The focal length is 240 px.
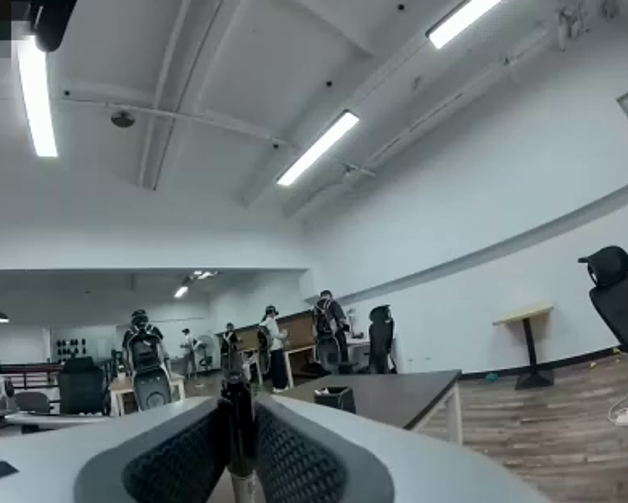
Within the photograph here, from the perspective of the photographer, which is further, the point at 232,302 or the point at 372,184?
the point at 232,302

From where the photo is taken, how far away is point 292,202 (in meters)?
4.523

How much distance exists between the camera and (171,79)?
1864 millimetres

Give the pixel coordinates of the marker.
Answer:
[242, 492]

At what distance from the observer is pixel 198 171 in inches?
126.16

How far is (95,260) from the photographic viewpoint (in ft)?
7.068

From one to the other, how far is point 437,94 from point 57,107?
418.5 cm

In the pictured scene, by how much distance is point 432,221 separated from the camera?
3254 millimetres

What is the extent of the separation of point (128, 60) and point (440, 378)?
3.174 m

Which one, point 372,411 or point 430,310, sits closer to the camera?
point 372,411

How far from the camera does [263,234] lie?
165.38 inches

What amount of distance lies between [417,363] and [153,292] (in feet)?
16.177

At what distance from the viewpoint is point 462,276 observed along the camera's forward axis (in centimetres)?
297.6

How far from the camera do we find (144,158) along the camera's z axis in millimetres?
2445

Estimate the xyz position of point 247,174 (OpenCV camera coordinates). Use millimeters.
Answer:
(-995, -1215, 3646)

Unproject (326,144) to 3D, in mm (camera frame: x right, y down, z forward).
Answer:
(162, -1132, 2571)

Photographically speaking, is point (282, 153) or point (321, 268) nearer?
point (282, 153)

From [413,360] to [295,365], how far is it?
2.261 meters
